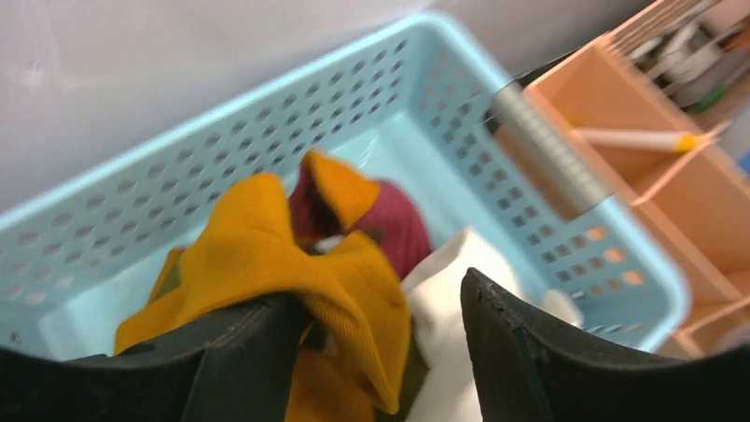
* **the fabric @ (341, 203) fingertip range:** 5.9 cm
